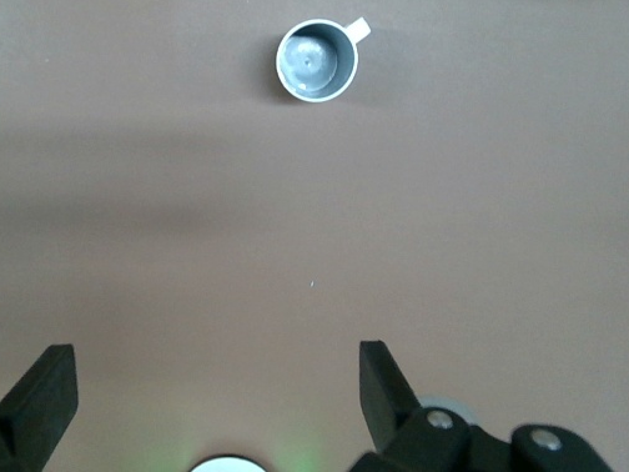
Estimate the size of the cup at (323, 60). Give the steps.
Physical size ≈ 8.9 cm
Opposite edges: (322, 19), (324, 100)
Size in the image = √((324 - 322)² + (100 - 19)²) = 81 px
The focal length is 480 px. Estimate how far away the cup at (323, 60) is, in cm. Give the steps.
Depth = focal length × physical size / size in the image = 480 × 8.9 / 81 = 52.7 cm
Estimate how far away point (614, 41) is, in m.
0.57
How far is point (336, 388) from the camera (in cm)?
68.3
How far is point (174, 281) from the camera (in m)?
0.65
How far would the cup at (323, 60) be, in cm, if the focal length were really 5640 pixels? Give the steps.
Depth = focal length × physical size / size in the image = 5640 × 8.9 / 81 = 619.7 cm
